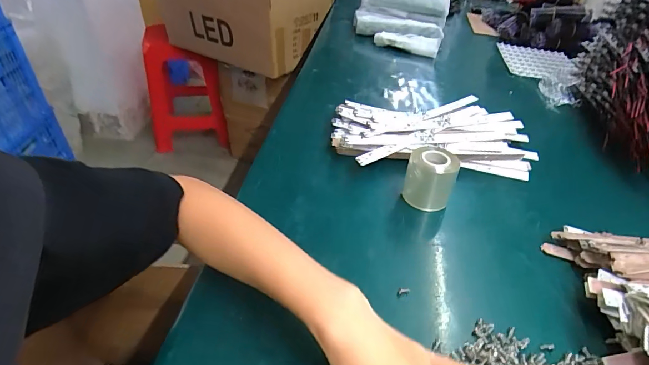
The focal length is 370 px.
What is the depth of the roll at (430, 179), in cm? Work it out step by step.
Edges: (439, 147), (420, 210)
Actual size ≈ 8.6 cm
Size in pixels = √((439 - 420)² + (210 - 147)²) = 66 px
Depth = focal length · actual size / size in pixels = 370 · 8.6 / 66 = 48.2 cm
